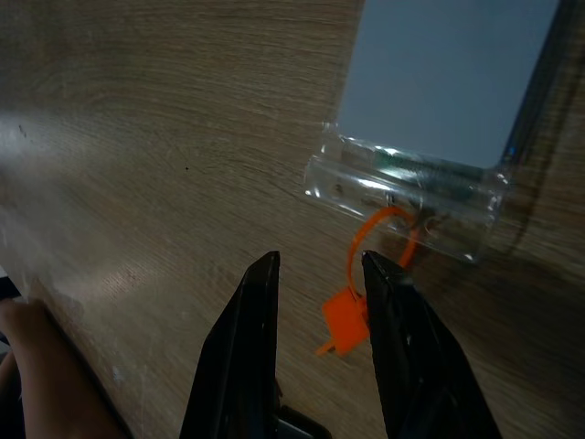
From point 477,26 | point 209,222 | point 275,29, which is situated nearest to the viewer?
point 477,26

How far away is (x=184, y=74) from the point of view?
18.5 centimetres

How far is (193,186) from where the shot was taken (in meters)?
0.20

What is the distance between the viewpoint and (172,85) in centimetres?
19.4

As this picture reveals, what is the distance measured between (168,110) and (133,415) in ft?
0.90

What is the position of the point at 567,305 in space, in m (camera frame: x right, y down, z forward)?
(0.071, 0.022, 0.093)

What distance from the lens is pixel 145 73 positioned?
20.9 cm

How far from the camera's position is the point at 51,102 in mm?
321

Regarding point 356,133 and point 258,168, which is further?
point 258,168

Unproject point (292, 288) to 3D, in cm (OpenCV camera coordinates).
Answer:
(0.0, 2.9, 16.2)

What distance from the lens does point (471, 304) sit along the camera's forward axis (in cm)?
11.0

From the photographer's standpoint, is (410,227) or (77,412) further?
(77,412)

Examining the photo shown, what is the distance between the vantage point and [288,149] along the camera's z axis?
0.15 metres

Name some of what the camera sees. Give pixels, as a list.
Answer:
- orange tag (346, 322)
- clear card sleeve (430, 120)

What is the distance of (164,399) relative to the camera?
0.28 metres

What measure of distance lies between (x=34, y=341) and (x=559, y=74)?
1.638ft

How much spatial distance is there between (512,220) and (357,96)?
2.30 inches

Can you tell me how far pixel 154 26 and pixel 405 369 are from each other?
20.5 centimetres
